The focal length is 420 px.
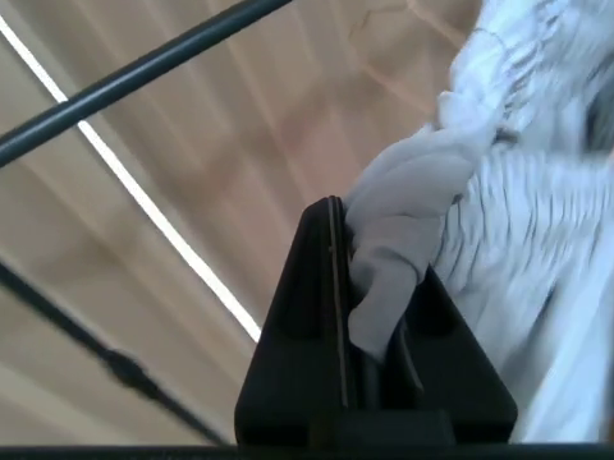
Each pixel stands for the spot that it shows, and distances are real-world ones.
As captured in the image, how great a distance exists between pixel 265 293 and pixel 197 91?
441mm

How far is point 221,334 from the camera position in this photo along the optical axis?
0.916 metres

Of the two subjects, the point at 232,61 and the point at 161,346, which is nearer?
the point at 232,61

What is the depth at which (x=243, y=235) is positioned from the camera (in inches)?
32.44

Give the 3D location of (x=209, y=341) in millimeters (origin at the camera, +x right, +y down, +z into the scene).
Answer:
(-221, 250, 941)

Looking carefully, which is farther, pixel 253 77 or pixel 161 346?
pixel 161 346

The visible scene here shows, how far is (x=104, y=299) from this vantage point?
77.4 cm

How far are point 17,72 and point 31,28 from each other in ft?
0.194

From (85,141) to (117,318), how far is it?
0.355 meters

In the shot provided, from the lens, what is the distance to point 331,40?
2.310ft

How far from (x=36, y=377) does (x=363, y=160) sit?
2.485 feet

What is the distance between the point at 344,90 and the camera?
75.6cm

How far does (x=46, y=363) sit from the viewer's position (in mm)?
795

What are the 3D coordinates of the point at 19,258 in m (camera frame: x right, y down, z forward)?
(-0.456, 0.045, 0.666)

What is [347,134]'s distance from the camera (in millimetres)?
799

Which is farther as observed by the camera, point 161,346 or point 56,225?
point 161,346

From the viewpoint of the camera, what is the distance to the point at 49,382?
2.656ft

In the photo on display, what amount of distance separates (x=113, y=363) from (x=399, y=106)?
0.664 meters

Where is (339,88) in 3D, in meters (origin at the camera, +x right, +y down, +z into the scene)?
(0.058, -0.257, 0.749)

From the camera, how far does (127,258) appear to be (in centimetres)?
76.2
